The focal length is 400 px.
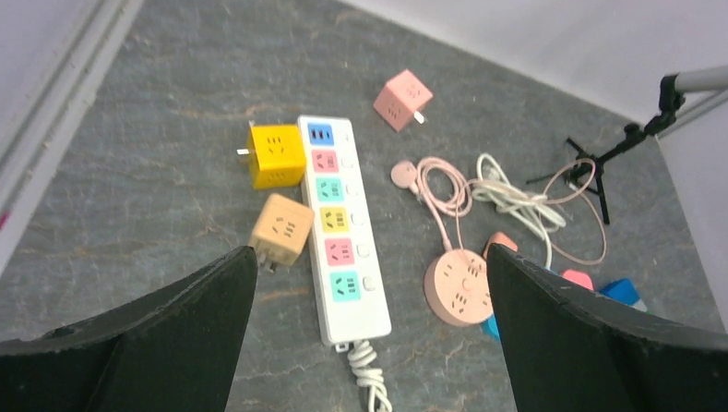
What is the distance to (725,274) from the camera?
0.777m

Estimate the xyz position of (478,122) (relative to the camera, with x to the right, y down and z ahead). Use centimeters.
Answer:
(20.9, -15.2, 72.0)

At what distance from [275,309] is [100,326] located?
1.294 ft

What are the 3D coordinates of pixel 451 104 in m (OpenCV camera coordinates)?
(0.159, -0.182, 0.714)

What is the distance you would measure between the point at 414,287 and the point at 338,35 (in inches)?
17.40

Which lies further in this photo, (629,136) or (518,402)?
(629,136)

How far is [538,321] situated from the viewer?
10.0cm

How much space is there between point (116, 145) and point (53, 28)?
177 millimetres

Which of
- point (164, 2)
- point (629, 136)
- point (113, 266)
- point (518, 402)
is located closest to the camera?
point (518, 402)

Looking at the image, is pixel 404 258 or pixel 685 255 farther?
pixel 685 255

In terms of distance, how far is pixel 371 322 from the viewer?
1.506ft

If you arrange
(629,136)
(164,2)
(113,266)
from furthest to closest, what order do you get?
(629,136)
(164,2)
(113,266)

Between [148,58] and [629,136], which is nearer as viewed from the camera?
[148,58]

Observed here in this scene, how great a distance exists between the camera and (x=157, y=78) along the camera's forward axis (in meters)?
0.526

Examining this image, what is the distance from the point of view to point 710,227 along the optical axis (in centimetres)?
82.3

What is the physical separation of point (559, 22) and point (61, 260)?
87.2cm

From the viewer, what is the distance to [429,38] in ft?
2.535

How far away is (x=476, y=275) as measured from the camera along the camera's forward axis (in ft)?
1.771

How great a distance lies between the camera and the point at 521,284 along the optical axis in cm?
11.2

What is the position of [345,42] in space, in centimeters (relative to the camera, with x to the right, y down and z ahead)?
(-3.1, -28.2, 68.3)

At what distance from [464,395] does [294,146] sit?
37.4 cm

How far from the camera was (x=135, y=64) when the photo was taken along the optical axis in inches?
20.58

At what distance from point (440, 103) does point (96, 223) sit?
0.540m
